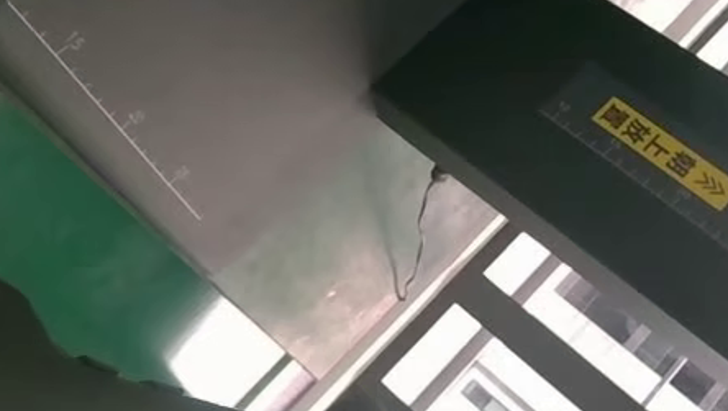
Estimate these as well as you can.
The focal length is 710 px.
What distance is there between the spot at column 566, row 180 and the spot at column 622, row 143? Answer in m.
0.039

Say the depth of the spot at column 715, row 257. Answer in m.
0.348

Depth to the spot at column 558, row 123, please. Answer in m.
0.397

